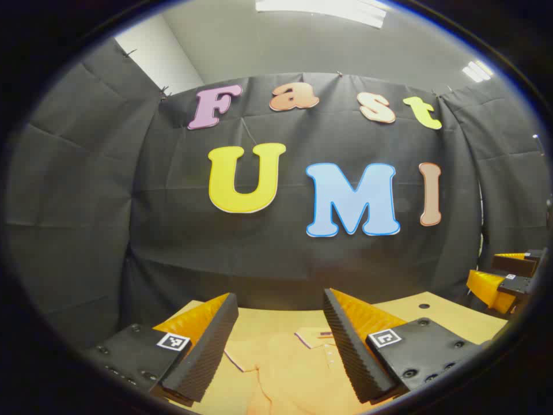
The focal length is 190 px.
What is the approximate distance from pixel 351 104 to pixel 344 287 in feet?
3.556

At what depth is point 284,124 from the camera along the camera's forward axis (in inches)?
34.48

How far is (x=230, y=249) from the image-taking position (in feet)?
2.431

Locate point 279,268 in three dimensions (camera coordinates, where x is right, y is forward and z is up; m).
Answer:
(0.012, 0.713, -0.281)

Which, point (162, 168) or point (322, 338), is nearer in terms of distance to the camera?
point (322, 338)

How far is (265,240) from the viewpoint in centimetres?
73.8

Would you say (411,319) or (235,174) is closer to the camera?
(411,319)

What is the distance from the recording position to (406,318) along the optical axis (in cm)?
45.3

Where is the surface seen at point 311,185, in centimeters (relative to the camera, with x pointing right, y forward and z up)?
(14.7, 76.2, 10.4)

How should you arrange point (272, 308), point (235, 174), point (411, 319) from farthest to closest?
point (235, 174) → point (272, 308) → point (411, 319)

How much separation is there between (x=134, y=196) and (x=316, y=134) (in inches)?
43.12

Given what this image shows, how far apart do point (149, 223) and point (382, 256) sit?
3.789ft

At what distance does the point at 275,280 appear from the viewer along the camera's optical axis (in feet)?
2.317

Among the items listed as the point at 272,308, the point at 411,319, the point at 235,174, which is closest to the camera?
the point at 411,319

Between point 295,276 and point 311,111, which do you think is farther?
point 311,111

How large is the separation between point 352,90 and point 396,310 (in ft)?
4.549

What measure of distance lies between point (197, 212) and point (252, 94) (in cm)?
89.2

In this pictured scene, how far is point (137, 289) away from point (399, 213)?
4.794 ft

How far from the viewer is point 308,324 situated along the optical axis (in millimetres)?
550

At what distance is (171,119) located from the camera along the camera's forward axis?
3.309 feet

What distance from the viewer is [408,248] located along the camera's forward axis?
67.3 cm

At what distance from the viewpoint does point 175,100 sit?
41.71 inches

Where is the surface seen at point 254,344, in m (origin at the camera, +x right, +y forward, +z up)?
(-0.070, 0.423, -0.485)
